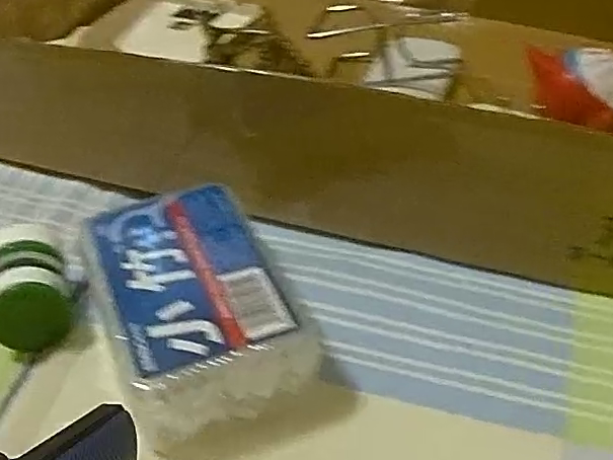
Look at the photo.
**Question:** Which way must the camera pan, right or left, for the green-and-white spool to arrive at the middle of the frame?
**Answer:** left

**Question:** Starting from the centre of the picture, which direction leads toward the green-and-white spool, right or left?
**Answer:** left

